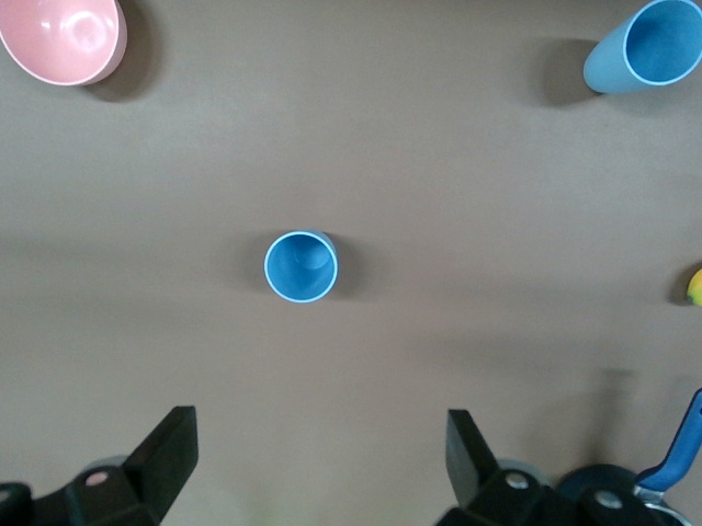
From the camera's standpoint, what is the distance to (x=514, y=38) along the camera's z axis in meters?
0.50

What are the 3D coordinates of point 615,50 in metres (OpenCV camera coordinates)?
(0.272, -0.222, 0.436)

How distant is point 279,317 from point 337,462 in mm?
239

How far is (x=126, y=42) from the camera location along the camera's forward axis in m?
0.50

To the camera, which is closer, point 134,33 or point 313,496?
point 134,33

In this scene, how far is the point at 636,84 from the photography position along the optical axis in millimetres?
438

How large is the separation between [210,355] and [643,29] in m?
0.66

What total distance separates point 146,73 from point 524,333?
593 millimetres

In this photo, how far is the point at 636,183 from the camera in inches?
20.94

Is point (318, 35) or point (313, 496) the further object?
point (313, 496)

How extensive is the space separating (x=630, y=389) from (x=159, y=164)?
0.71 meters

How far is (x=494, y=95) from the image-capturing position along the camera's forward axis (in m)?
0.52

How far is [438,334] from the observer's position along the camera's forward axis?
58.0 cm

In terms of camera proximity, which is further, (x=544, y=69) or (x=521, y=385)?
(x=521, y=385)

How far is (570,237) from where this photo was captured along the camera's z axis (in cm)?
54.8

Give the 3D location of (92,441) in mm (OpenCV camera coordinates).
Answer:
(-390, 264, 628)

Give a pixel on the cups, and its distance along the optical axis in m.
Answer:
(301,267), 0.563 m

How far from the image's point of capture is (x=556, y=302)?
0.57 metres
